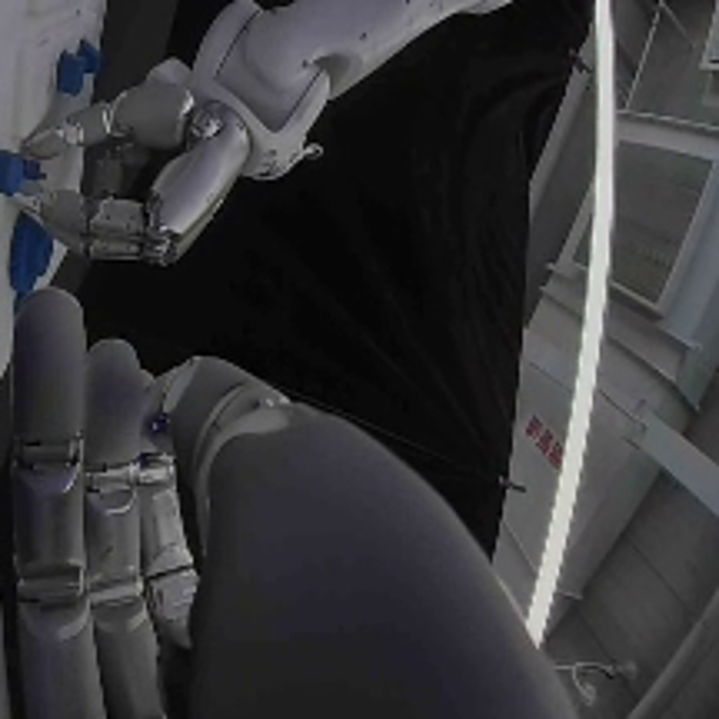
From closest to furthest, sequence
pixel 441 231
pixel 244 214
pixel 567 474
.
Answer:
pixel 244 214 < pixel 441 231 < pixel 567 474

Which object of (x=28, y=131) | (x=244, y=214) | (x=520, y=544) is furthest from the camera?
(x=520, y=544)

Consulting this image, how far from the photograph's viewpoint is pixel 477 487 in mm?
1248

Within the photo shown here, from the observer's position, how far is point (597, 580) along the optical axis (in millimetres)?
2473

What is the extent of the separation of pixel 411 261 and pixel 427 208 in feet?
0.420

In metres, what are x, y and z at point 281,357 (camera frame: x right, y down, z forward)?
(-0.172, -0.004, 0.990)

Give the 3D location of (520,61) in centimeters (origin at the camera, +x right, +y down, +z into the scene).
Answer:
(54.2, -77.4, 135.8)

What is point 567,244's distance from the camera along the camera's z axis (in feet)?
10.819

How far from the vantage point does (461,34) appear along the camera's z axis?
125.3 centimetres

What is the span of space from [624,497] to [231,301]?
247.8 centimetres

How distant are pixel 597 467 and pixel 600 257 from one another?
1.033 metres

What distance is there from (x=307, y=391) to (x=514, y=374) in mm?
715

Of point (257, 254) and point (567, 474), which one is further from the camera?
point (567, 474)

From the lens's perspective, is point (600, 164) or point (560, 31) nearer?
point (560, 31)

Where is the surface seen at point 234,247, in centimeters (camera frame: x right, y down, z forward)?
(-25.7, -19.5, 93.0)

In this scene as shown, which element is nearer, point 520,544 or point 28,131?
point 28,131

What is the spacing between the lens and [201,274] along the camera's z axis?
0.904 meters

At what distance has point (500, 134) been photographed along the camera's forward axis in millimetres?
1436

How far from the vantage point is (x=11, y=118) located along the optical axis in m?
0.205

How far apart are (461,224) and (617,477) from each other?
5.849 feet

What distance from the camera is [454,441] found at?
1.201 metres

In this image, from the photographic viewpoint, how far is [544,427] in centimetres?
288.9

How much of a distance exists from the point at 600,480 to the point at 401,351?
1915 millimetres
